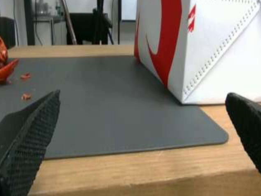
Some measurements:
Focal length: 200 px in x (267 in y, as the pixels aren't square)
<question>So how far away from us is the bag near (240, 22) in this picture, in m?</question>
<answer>0.216 meters</answer>
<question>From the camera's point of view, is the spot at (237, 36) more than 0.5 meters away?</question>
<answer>no</answer>
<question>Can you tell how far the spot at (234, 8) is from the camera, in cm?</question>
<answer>21.2 centimeters</answer>
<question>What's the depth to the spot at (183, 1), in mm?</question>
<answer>218 millimeters</answer>
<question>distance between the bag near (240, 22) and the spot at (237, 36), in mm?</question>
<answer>12 millimeters</answer>
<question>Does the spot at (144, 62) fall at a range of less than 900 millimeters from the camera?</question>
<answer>yes</answer>
